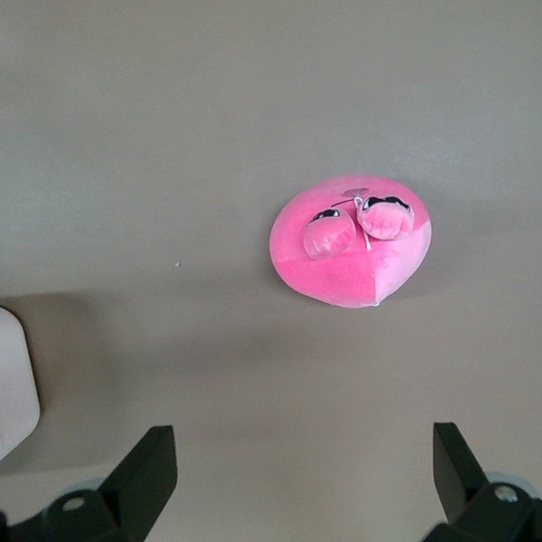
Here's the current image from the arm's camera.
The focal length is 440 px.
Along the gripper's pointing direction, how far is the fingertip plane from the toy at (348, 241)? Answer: 24.6 centimeters
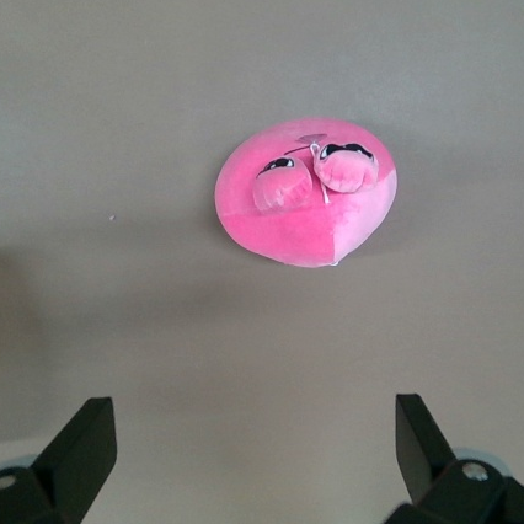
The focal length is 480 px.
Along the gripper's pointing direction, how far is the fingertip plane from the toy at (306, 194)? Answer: 23.3 centimeters
